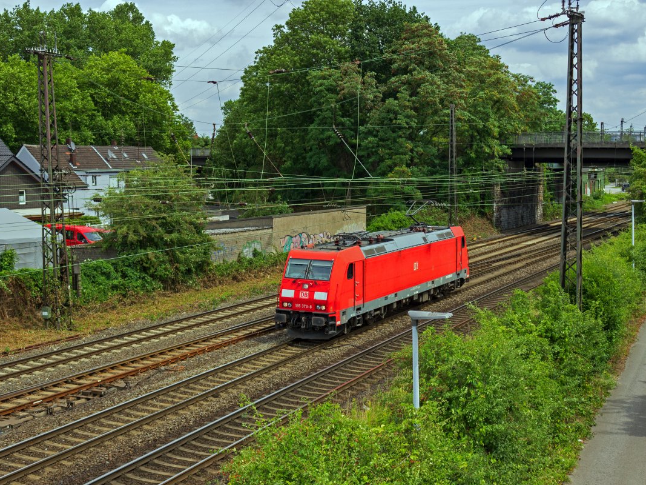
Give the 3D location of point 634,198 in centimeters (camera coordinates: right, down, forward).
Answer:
(2054, -289, 4310)

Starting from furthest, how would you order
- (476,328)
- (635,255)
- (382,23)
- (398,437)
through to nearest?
(382,23)
(635,255)
(476,328)
(398,437)

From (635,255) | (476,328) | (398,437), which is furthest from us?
(635,255)

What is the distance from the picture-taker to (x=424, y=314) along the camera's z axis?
1003cm

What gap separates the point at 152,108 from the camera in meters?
66.0

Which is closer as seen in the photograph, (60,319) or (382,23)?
(60,319)

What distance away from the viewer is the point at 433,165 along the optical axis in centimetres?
5015

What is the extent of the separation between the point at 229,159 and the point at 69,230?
23280 millimetres

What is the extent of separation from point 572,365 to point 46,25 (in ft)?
243

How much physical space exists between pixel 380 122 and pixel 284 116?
9.91 meters

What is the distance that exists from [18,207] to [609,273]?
142 ft

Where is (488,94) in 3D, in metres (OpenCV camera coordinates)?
(13.35, -11.87, 52.76)

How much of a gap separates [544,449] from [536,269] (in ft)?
82.7

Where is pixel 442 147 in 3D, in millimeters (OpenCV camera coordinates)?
(9242, -7306, 50577)

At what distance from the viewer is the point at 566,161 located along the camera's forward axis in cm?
2050

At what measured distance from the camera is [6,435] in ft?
45.3

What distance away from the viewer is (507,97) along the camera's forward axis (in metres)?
53.6

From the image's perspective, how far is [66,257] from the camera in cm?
2385

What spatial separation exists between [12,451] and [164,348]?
307 inches

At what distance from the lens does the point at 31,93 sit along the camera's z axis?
5578 cm

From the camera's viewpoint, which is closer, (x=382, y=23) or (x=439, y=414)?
(x=439, y=414)

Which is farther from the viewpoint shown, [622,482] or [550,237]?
[550,237]

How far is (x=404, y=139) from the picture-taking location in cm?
4720
